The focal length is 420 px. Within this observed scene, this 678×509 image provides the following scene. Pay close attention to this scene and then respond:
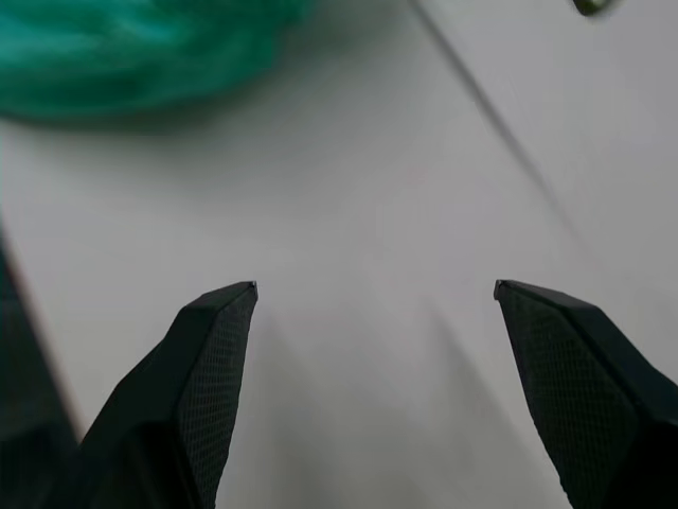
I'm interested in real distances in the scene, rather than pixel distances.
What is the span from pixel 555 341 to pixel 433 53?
0.16 metres

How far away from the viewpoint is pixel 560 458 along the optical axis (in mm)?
73

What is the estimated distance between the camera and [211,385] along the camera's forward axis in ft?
0.23

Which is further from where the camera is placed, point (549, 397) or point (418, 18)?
point (418, 18)

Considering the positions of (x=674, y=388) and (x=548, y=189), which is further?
(x=548, y=189)

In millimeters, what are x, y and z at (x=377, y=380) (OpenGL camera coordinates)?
(14, -40, -134)

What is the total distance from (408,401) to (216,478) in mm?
76

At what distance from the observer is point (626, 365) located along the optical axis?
0.06 metres

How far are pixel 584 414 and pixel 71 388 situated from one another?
138mm

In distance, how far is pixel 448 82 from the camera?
0.628ft

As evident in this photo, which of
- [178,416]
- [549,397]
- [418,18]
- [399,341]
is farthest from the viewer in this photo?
[418,18]

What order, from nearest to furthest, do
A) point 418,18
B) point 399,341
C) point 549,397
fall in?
point 549,397 < point 399,341 < point 418,18

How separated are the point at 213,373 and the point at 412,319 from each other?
0.09m

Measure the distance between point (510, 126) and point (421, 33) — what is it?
0.06 meters

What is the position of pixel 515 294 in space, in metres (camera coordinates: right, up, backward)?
(0.041, -0.009, -0.093)

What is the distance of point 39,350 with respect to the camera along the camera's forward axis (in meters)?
0.13

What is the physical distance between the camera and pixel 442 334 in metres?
0.15

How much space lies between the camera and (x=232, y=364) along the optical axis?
82mm

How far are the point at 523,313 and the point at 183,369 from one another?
69mm

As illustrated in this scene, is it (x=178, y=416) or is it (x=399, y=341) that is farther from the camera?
(x=399, y=341)

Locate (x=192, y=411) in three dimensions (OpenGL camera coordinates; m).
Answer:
(-0.021, -0.023, -0.061)

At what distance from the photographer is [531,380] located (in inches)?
3.35

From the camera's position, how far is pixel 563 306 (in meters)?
0.07
